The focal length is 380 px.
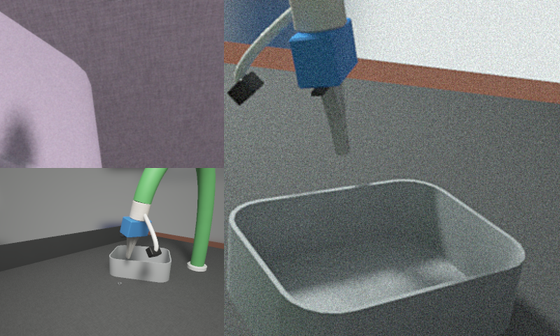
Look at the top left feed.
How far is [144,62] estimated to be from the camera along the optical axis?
0.27 m

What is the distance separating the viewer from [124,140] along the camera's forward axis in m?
0.35

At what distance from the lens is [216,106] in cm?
32.3

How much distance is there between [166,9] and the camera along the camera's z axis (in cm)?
23.1

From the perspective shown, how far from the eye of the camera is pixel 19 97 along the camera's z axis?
191mm

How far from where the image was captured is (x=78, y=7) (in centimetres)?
22.0
